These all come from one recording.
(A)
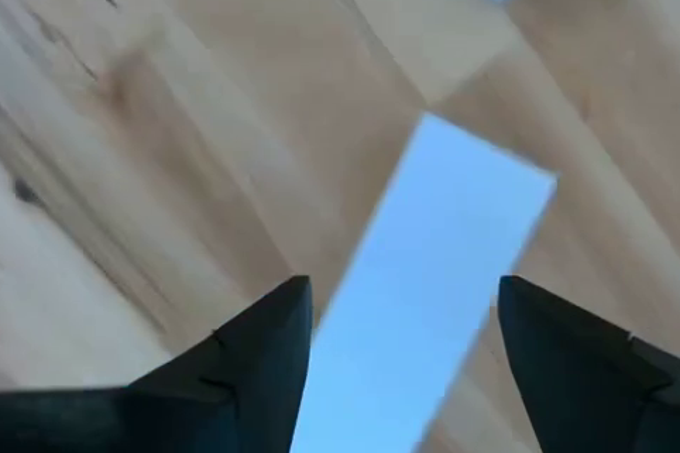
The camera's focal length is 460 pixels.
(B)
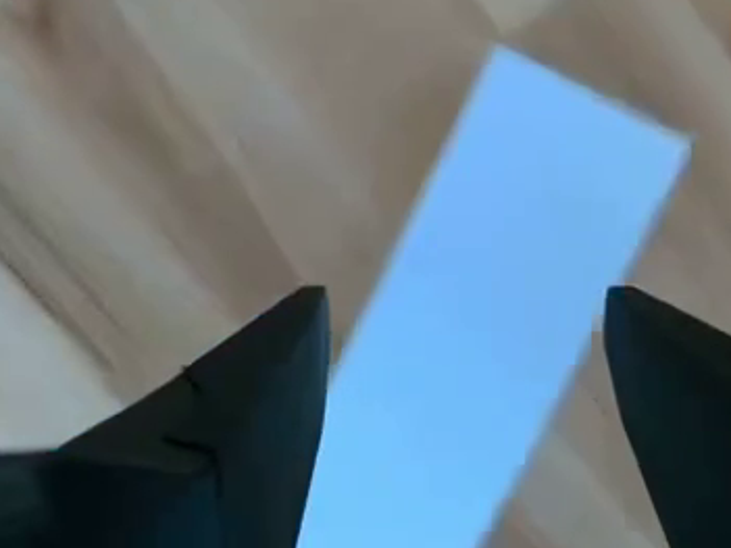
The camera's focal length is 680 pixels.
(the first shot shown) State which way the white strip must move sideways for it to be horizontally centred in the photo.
Left
